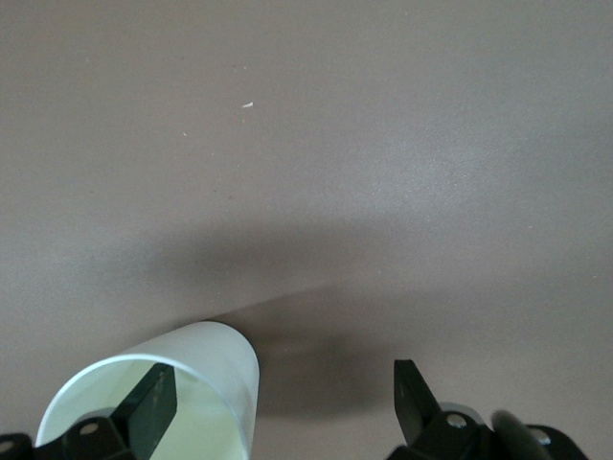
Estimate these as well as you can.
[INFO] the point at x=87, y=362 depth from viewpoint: 8.6 inches.
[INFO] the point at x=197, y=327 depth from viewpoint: 7.7 inches.
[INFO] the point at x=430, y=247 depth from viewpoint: 7.7 inches.
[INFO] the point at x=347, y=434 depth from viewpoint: 8.1 inches.
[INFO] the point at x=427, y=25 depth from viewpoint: 7.5 inches.
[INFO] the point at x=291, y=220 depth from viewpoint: 8.0 inches.
